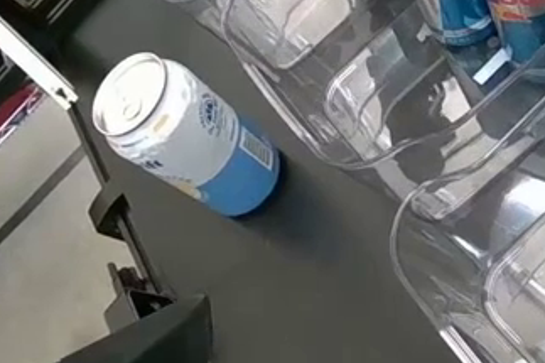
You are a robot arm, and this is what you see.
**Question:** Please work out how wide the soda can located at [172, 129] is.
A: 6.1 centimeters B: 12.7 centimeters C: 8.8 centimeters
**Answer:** A

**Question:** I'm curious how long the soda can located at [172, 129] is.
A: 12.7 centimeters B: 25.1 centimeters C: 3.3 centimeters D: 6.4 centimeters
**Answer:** A

